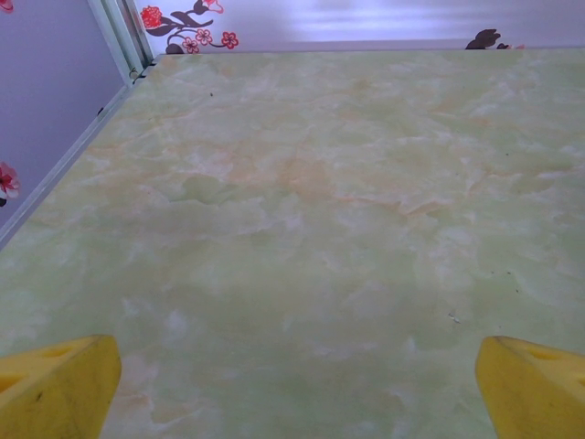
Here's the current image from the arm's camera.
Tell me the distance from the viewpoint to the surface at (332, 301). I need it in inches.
The depth is 7.3 in.
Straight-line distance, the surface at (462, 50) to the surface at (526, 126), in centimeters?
About 13.3 cm.
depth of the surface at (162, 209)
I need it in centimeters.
Its depth is about 23.8 cm.
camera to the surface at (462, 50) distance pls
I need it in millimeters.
Its depth is about 356 mm.
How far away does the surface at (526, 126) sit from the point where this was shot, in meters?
Close to 0.267 m.
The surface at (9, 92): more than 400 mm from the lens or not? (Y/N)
N.
